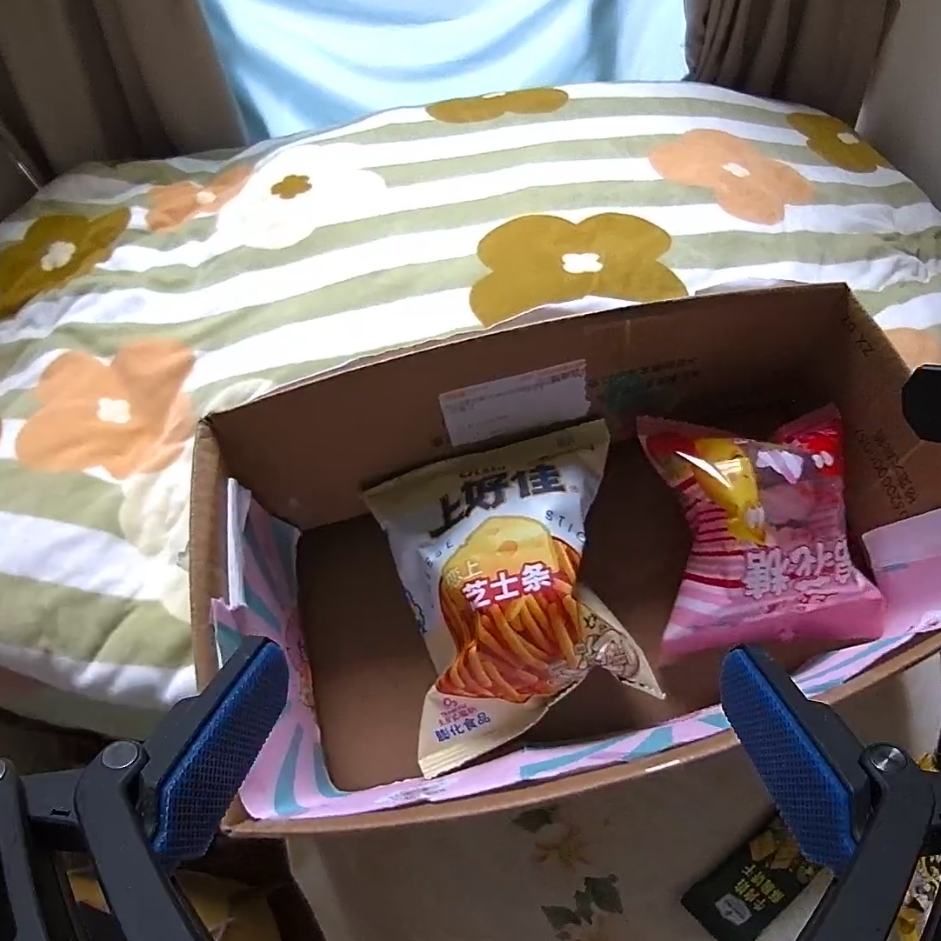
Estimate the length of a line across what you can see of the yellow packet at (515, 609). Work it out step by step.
Physical span ≈ 12.1 cm
Endpoints: (483, 451), (539, 720)
Span in the image = sqrt((539 - 483)^2 + (720 - 451)^2) = 275 px
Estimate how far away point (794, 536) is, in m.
0.20
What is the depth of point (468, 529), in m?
0.22
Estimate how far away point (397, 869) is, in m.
0.20
